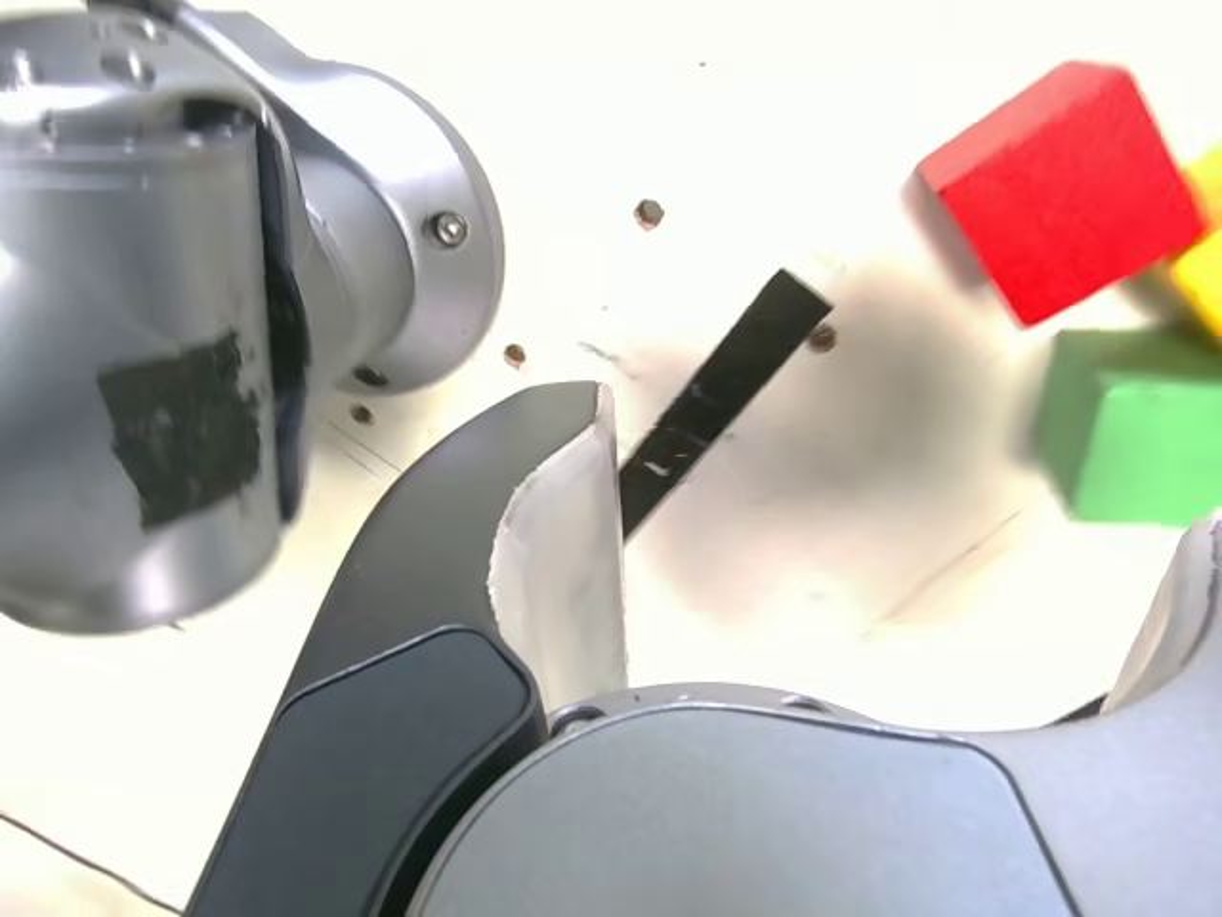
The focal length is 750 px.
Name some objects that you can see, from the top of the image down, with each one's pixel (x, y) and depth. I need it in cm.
1. red block: [1070, 188]; 15.6 cm
2. yellow block: [1198, 272]; 17.4 cm
3. black tape strip: [783, 314]; 22.5 cm
4. green block: [1129, 426]; 18.1 cm

